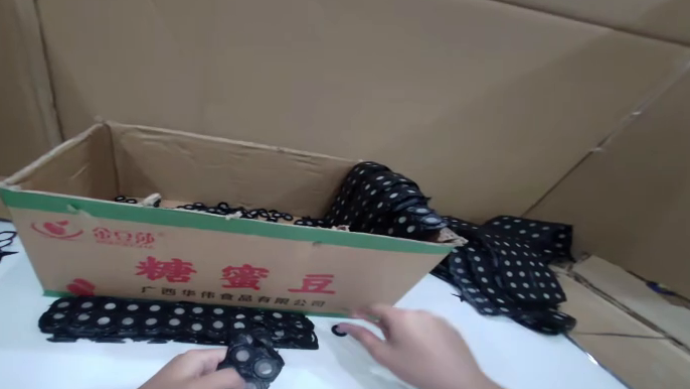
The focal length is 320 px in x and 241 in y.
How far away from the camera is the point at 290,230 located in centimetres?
27.0

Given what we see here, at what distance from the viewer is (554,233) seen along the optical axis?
0.69 m

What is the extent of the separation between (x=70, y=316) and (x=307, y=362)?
0.24m

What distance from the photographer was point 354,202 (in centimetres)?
49.4

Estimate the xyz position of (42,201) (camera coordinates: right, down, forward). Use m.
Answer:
(-0.227, 0.000, 0.196)

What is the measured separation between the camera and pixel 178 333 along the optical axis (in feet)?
0.83

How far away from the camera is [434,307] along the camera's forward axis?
0.49 metres

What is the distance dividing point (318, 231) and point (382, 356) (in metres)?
0.15

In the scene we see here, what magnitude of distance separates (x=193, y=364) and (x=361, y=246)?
194 mm

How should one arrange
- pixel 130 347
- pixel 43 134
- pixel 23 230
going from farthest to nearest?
pixel 43 134 > pixel 130 347 > pixel 23 230

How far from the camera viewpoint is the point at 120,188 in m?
0.47

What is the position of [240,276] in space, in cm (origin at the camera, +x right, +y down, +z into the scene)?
(-9.8, 10.3, 28.7)

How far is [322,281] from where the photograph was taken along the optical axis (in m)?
0.32

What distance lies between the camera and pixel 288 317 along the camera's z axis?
0.33 meters

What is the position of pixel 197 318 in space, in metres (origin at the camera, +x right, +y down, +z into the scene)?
(-0.145, 0.165, 0.277)

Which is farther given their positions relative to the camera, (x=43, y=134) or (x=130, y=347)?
(x=43, y=134)

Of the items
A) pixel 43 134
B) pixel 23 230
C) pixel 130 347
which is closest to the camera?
pixel 23 230

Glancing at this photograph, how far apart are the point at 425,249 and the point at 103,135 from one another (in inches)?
17.61

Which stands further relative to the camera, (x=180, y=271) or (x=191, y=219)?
(x=180, y=271)

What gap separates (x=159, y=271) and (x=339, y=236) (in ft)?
0.58

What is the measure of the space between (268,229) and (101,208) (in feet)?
0.45

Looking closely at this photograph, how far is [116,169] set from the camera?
0.45 m
